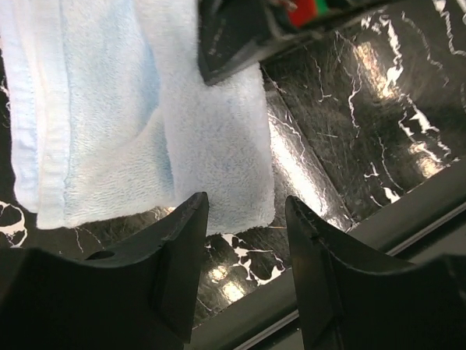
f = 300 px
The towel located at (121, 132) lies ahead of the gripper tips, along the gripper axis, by 0.056 metres.
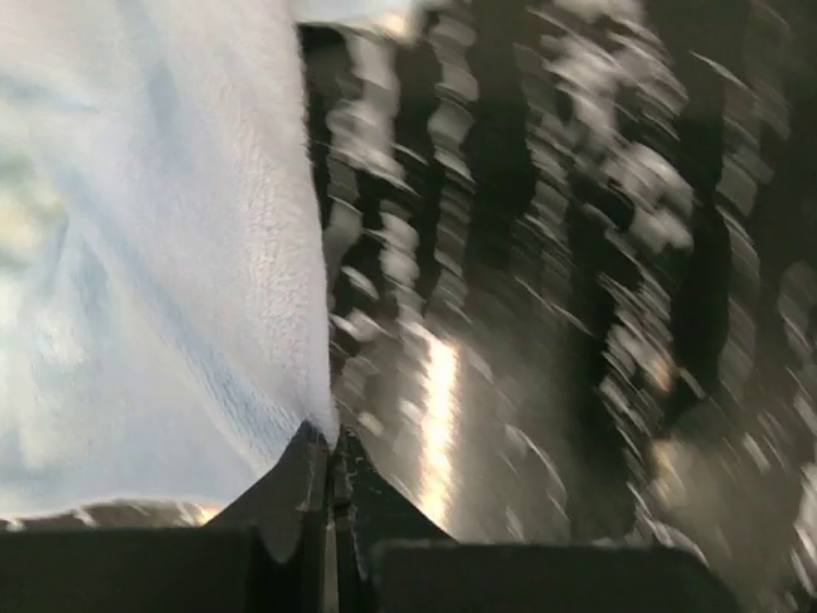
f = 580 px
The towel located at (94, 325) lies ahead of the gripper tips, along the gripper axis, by 0.102 metres.
